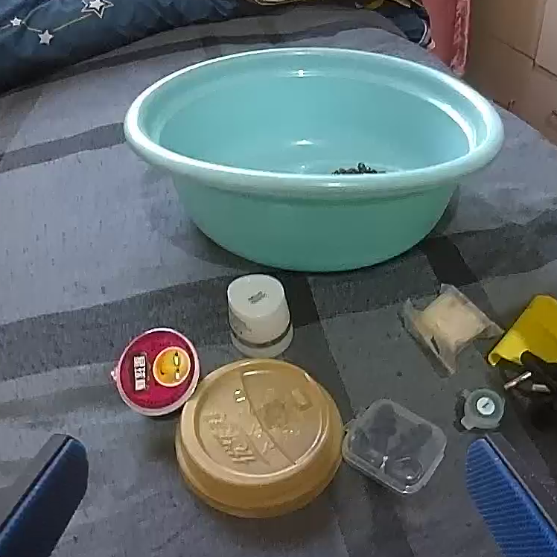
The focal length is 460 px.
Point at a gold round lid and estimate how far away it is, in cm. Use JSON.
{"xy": [258, 429], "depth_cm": 20.9}
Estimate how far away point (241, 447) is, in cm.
20.2
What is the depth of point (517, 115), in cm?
109.6
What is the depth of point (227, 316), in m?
0.28
